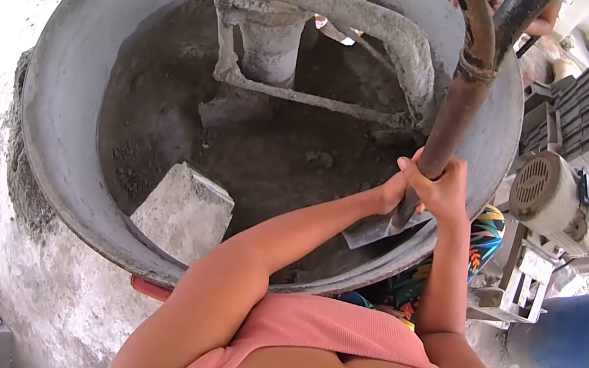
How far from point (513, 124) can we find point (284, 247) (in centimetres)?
55.0

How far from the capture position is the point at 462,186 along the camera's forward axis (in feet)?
1.11

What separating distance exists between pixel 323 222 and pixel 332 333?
0.18 m

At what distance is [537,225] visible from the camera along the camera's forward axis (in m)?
0.64

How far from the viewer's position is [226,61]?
0.73m

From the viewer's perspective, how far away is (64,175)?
1.677 ft

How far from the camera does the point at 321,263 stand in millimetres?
824

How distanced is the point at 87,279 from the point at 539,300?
202.7cm

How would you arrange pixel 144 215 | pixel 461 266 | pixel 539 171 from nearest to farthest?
pixel 461 266 < pixel 539 171 < pixel 144 215

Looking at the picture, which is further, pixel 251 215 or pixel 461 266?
pixel 251 215

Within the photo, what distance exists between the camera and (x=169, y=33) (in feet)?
3.47

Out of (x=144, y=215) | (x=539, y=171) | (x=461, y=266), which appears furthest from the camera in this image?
(x=144, y=215)

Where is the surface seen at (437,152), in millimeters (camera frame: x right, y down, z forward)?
(153, -33, 284)

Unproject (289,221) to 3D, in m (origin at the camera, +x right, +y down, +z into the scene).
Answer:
(-0.008, 0.054, 0.415)

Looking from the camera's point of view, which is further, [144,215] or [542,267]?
[144,215]

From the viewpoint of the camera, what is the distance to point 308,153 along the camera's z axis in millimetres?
950

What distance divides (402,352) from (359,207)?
0.24 m

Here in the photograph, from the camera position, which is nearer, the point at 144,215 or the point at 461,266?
the point at 461,266

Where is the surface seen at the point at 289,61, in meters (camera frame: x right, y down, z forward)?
(-0.020, -0.354, 0.796)

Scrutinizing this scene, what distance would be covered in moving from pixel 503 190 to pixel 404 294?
162.8 cm

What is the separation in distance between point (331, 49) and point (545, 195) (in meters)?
0.96

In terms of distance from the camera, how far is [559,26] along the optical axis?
5.909ft

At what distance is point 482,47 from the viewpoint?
0.479ft
